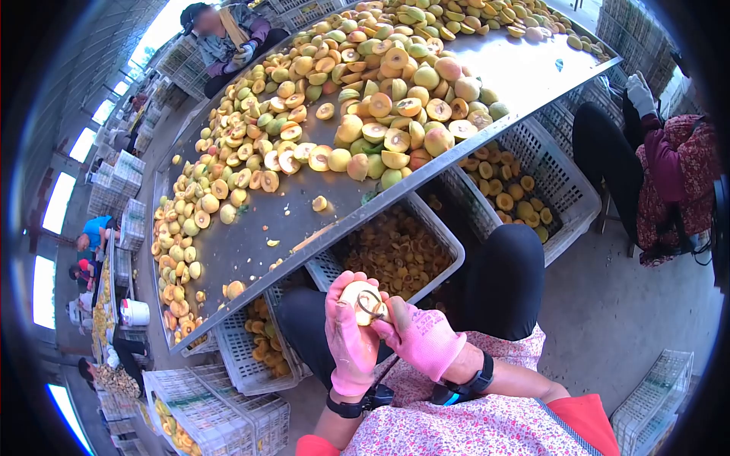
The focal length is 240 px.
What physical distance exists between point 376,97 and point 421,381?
58.7cm

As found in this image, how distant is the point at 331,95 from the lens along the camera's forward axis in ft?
2.006

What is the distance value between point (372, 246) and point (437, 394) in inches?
24.12

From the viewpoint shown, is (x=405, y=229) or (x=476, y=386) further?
(x=405, y=229)

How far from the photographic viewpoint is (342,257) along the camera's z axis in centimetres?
90.8

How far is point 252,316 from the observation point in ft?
2.904

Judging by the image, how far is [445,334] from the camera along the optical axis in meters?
0.290

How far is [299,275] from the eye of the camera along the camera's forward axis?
0.929m

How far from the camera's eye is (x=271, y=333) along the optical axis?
31.32 inches

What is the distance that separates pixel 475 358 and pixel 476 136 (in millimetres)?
399

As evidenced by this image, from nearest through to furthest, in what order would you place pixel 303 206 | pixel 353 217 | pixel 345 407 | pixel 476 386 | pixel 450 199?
pixel 476 386, pixel 345 407, pixel 353 217, pixel 303 206, pixel 450 199

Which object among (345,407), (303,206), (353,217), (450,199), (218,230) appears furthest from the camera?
(450,199)

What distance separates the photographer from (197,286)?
622mm

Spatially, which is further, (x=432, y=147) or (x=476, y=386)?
(x=432, y=147)

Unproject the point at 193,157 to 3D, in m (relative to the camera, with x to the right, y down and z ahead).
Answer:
(-0.885, -0.383, 0.854)

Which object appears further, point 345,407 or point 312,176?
point 312,176

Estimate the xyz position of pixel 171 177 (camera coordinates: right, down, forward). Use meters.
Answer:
(-1.090, -0.310, 0.885)

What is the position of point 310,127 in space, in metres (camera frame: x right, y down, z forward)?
(-0.190, -0.322, 0.632)

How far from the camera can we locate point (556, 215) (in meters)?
0.689

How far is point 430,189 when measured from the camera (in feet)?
2.843

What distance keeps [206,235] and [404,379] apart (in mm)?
739

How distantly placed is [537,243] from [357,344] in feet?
1.036

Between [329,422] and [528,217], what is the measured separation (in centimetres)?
83.4
